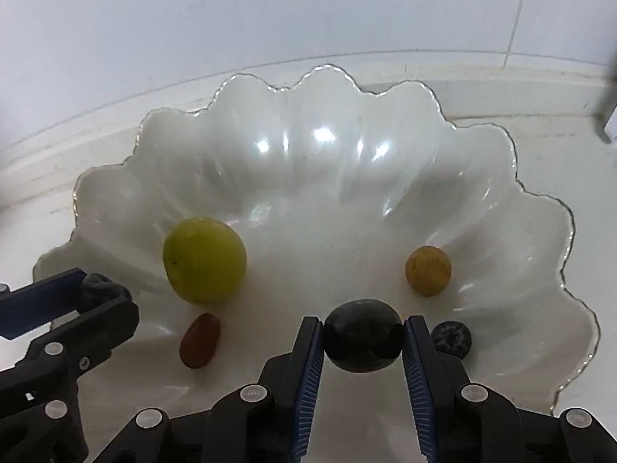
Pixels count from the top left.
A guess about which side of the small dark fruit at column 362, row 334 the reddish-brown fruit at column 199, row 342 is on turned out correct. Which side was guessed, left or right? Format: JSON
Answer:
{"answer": "left"}
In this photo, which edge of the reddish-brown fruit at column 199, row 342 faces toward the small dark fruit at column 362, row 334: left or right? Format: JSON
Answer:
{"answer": "right"}
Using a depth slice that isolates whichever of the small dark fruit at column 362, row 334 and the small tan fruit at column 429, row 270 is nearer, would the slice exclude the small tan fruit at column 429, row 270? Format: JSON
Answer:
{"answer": "yes"}
